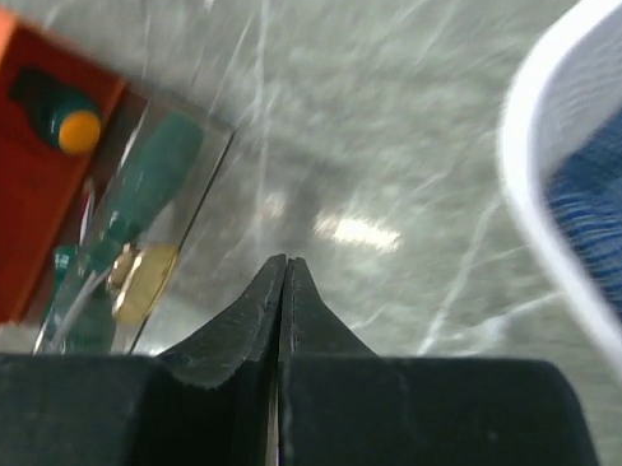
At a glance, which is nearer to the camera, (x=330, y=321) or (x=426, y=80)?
(x=330, y=321)

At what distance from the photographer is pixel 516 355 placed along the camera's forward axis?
0.273 m

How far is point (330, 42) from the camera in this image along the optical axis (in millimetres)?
322

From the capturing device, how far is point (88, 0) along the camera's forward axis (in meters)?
0.396

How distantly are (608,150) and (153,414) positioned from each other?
0.267 m

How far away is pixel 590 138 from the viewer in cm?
25.4

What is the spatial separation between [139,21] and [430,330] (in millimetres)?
310

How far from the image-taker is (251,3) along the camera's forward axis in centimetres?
34.4

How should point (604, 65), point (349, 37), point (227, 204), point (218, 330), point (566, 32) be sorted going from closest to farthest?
point (218, 330) < point (566, 32) < point (604, 65) < point (349, 37) < point (227, 204)

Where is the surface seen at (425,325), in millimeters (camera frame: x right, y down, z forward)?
(65, 52, 290)

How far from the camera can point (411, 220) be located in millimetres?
297

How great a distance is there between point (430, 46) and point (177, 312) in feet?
0.785

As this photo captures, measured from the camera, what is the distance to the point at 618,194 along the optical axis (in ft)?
0.748

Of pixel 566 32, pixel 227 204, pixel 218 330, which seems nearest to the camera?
pixel 218 330

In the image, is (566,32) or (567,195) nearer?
(566,32)

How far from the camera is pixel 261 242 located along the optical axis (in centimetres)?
32.8

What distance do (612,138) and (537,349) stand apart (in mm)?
115

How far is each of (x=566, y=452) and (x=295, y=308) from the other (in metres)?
0.074

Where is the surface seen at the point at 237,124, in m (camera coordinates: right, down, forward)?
(-0.050, -0.075, 0.341)

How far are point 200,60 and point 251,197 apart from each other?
111 mm

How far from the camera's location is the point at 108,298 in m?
0.222

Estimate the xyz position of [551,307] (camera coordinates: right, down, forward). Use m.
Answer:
(0.127, 0.039, 0.268)

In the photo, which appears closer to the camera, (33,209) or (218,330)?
(218,330)
